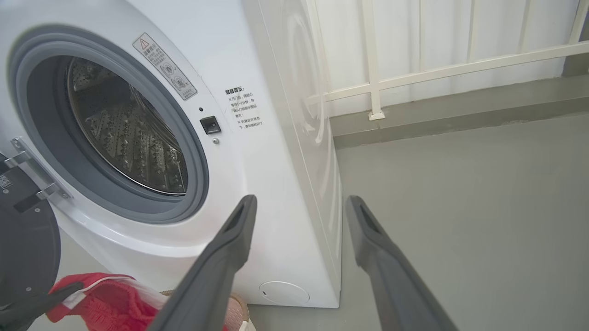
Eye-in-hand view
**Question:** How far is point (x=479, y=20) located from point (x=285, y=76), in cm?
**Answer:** Somewhere around 95.7 cm.

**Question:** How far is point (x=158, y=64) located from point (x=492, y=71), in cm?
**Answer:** Somewhere around 123.9 cm.

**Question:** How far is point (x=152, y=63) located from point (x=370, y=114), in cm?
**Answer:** Somewhere around 96.2 cm.

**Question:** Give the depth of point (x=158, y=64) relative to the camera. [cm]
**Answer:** Point (x=158, y=64) sits about 26.0 cm away.

